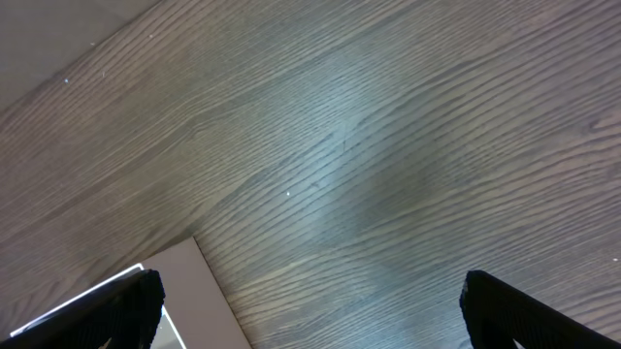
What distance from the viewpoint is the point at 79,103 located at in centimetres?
43.1

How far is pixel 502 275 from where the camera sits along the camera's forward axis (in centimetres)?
34.9

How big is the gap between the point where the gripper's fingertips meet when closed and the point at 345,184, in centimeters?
28.3

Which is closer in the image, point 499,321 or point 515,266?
point 499,321

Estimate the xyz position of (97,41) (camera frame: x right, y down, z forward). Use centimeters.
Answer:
(-27.7, -17.4, 41.1)

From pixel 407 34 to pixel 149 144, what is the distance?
348 millimetres

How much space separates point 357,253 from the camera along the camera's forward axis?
376mm

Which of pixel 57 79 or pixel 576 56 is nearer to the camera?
pixel 576 56

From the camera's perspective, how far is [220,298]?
0.401m

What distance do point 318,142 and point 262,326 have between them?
245mm

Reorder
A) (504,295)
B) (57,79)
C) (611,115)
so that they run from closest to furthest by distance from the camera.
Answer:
(504,295) < (611,115) < (57,79)

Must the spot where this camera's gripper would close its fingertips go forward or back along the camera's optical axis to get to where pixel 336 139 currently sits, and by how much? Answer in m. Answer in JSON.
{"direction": "forward", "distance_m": 0.277}

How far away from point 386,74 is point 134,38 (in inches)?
12.93

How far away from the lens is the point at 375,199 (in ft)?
1.209

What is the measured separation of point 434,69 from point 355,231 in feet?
0.671

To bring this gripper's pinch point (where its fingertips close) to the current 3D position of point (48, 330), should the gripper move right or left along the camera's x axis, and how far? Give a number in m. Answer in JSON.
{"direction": "left", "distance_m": 0.049}

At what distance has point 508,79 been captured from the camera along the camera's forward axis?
0.336 m

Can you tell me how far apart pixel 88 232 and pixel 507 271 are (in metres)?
0.541

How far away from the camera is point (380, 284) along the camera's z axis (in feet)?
1.225

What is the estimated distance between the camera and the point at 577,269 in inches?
13.20

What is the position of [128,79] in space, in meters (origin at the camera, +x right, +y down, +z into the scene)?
(-0.238, -0.125, 0.415)

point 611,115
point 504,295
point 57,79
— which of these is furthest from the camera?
point 57,79

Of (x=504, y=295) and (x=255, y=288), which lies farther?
(x=255, y=288)

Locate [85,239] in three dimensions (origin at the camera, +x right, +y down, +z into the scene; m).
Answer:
(-0.315, 0.095, 0.442)

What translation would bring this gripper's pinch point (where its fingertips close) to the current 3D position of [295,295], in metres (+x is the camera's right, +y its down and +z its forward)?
(-0.015, 0.118, 0.298)

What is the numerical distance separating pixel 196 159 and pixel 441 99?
0.304 m

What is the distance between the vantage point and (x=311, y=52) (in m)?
0.371
